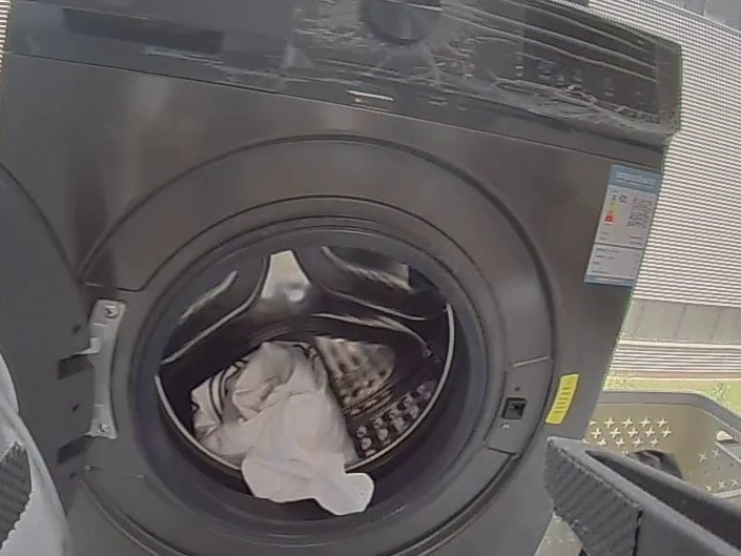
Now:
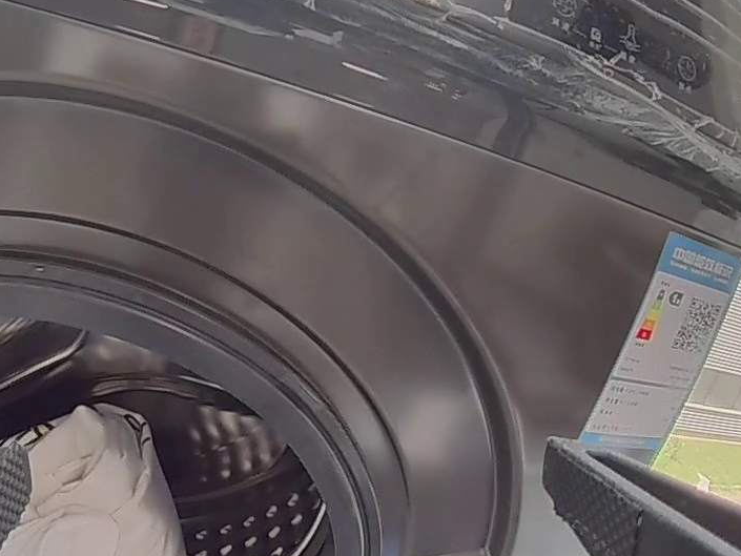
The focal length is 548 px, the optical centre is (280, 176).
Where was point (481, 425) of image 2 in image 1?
[535, 278]
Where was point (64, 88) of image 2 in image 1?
[332, 135]
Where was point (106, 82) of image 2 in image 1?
[353, 130]
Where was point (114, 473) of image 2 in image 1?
[306, 375]
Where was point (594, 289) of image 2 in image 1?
[579, 199]
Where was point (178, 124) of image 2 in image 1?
[383, 146]
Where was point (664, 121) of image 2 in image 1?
[599, 112]
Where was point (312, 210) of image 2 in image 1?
[443, 177]
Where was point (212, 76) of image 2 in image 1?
[400, 122]
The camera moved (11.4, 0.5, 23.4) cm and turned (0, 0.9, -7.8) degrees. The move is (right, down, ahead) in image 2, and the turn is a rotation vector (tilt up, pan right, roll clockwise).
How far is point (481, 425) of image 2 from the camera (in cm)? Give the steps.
Match in image 1: (535, 278)
Lens distortion: too large to triangulate
Estimated depth: about 23.6 cm
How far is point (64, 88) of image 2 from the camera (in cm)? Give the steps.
Match in image 1: (332, 135)
Lens distortion: too large to triangulate
Estimated depth: about 18.8 cm
